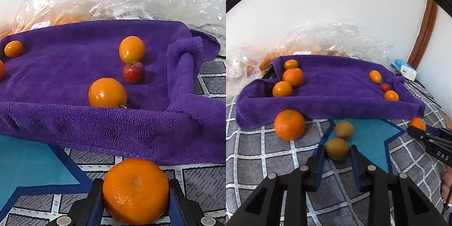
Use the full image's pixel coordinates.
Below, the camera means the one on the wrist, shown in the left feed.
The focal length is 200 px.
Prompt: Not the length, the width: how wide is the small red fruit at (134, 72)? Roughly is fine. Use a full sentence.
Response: The width across the small red fruit at (134, 72) works out to 22 millimeters.

